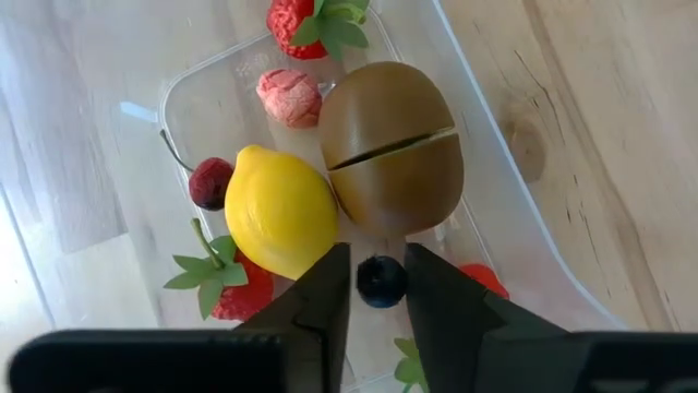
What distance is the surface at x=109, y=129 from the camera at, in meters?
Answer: 0.18 metres from the camera.
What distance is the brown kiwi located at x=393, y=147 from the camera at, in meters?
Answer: 0.12 metres from the camera.
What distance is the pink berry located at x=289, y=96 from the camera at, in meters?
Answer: 0.14 metres from the camera.
